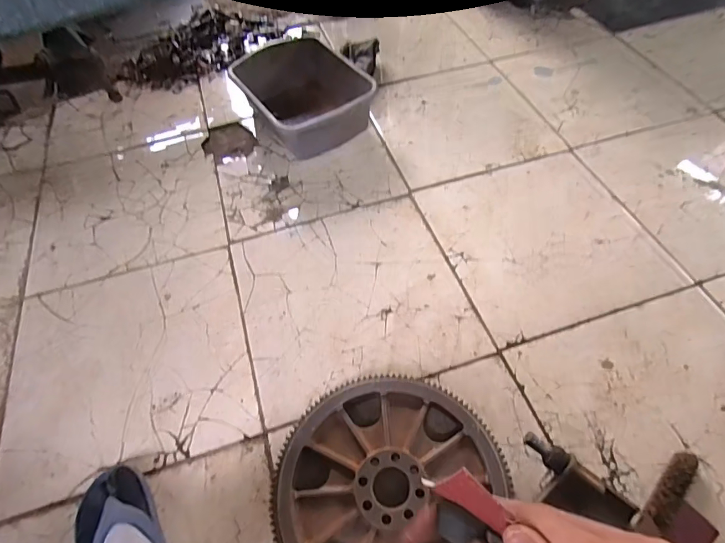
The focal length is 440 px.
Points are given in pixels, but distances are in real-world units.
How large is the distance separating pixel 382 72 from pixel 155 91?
2.077 ft

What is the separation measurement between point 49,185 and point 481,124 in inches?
41.07

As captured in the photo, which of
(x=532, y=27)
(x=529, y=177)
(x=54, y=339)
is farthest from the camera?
(x=532, y=27)

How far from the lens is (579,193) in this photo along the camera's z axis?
0.952m

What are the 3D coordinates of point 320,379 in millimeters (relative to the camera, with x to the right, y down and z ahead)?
(-70, 179, 732)

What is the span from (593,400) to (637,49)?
1.040 meters

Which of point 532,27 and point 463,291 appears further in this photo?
point 532,27

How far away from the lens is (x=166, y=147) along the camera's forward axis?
1.091 meters

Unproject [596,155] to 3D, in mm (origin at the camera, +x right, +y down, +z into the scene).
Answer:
(533, -263, 1010)

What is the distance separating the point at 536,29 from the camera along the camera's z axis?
52.61 inches

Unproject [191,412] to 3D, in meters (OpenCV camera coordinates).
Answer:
(-0.276, 0.228, 0.717)

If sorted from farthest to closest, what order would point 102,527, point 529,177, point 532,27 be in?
point 532,27 → point 529,177 → point 102,527

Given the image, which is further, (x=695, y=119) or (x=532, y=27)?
(x=532, y=27)

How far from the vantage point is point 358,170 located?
1.015 m

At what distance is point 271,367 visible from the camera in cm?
75.6

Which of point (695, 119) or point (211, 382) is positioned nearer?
point (211, 382)

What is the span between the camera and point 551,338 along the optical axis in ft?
2.490

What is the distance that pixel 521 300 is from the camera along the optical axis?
804 mm

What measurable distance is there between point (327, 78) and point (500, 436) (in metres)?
0.974

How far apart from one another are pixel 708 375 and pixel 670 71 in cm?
87.7

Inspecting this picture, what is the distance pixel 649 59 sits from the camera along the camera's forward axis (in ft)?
3.915

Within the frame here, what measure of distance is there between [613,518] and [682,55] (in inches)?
48.11

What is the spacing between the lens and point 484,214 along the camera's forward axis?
3.037 ft
